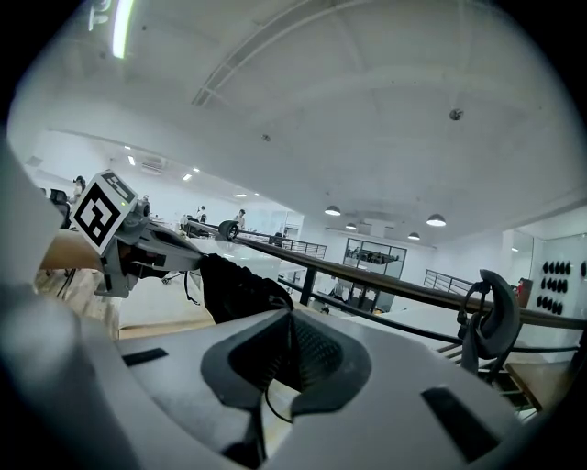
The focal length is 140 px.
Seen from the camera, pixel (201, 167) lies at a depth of 239 cm.
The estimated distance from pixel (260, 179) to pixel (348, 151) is 234 cm.
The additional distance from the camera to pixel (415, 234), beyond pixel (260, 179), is 96 cm.
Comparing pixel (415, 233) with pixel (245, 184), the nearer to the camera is pixel (245, 184).
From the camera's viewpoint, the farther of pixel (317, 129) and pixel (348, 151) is pixel (348, 151).
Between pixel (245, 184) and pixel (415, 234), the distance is 631 cm.
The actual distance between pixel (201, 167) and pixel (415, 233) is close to 718 cm.
